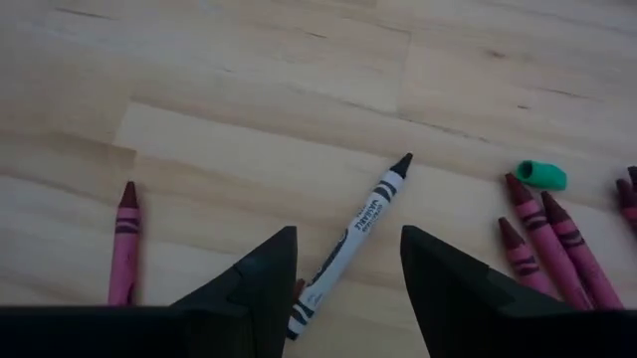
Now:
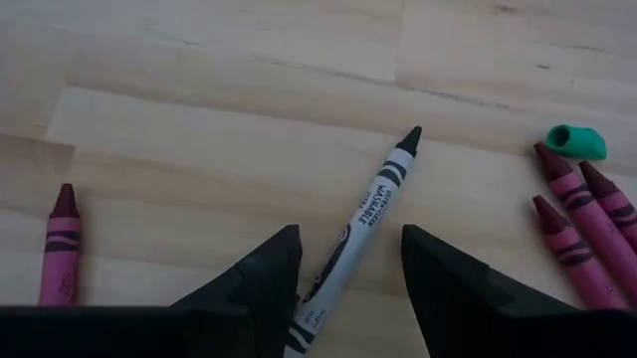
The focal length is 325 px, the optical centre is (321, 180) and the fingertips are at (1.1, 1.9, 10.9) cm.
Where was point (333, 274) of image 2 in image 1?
[332, 267]
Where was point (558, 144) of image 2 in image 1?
[524, 176]
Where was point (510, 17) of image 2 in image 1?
[500, 61]
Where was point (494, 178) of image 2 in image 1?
[468, 199]
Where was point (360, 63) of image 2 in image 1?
[369, 98]
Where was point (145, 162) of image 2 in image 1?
[191, 169]
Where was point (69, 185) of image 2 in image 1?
[132, 183]
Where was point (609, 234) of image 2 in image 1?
[557, 252]
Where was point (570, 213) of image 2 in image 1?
[529, 233]
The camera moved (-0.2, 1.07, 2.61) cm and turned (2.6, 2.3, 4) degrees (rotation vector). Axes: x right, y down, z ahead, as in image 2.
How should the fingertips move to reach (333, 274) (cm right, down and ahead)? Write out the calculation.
In image 1: (332, 267)
Lens distortion: small
With the camera's turn undone = (332, 267) rotated by (-2.6, -2.3, -4) degrees = (326, 282)
Shift in y = 282 - 274 = 8 px, too small to triangulate
Depth ≈ 9.6 cm
Right of the camera = (x - centre x) · depth / focal length = (333 - 321) · 9.6 / 325 = 0.4 cm
Down from the camera = (y - centre y) · depth / focal length = (274 - 180) · 9.6 / 325 = 2.8 cm
From the fingertips = (right, down, depth) - fingertips = (0.4, 2.8, 9.6) - (1.1, 1.9, 10.9) = (-0.7, 0.9, -1.3) cm
If I closed now, would that point be between the fingertips? yes
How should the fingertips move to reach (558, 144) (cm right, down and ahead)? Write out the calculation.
In image 1: (524, 176)
Lens distortion: small
With the camera's turn undone = (524, 176) rotated by (-2.6, -2.3, -4) degrees = (506, 177)
Shift in x = 506 - 558 = -52 px
Pixels from centre = 506 - 321 = 185 px
Depth = (focal length · move right - pixels from centre · move ahead) / shift = (325 · (-0.2) - 185 · 2.61) / (-52) = (-65 - 482.85) / (-52) = -547.85 / (-52) = 10.5 cm
Right of the camera = (x - centre x) · depth / focal length = (558 - 321) · 10.5 / 325 = 7.7 cm
Down from the camera = (y - centre y) · depth / focal length = (144 - 180) · 10.5 / 325 = -1.2 cm
From the fingertips = (right, down, depth) - fingertips = (7.7, -1.2, 10.5) - (1.1, 1.9, 10.9) = (6.6, -3.1, -0.4) cm
If I closed now, would that point be between the fingertips? no
